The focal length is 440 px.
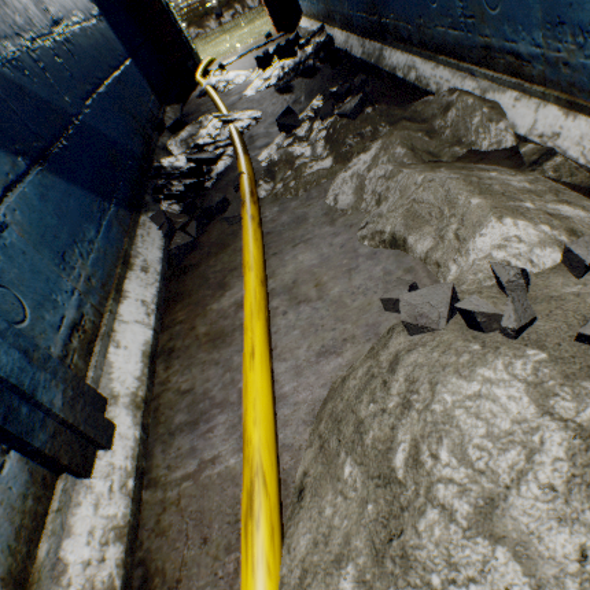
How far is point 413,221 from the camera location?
4.52 ft

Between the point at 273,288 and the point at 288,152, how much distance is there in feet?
3.13

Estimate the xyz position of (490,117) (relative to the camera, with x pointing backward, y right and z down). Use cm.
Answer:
(-160, 75, -68)

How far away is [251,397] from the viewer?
1.15 m

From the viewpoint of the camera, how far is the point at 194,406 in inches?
52.2

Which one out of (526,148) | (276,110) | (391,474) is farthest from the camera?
(276,110)

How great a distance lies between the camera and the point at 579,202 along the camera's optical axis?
1.16 meters

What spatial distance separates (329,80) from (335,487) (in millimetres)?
3053

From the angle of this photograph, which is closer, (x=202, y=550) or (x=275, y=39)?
(x=202, y=550)

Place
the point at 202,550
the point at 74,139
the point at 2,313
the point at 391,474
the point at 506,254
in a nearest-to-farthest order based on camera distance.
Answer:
1. the point at 391,474
2. the point at 202,550
3. the point at 506,254
4. the point at 2,313
5. the point at 74,139

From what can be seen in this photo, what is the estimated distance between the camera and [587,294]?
844mm

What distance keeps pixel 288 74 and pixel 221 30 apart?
6862 mm

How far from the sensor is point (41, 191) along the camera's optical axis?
1.64m

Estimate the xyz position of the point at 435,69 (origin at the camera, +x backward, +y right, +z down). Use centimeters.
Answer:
(-211, 71, -113)

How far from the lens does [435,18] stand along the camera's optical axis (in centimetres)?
194

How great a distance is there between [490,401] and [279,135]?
7.85 feet

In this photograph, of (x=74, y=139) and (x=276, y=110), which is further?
(x=276, y=110)

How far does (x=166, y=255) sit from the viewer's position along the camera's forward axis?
2157 millimetres

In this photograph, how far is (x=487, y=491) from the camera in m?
0.68

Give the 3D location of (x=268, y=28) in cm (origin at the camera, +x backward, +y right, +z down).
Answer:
(-852, -46, -511)

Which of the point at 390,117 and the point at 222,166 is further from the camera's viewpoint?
the point at 222,166

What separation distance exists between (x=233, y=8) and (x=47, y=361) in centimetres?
1021

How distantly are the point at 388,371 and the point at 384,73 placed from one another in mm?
2423
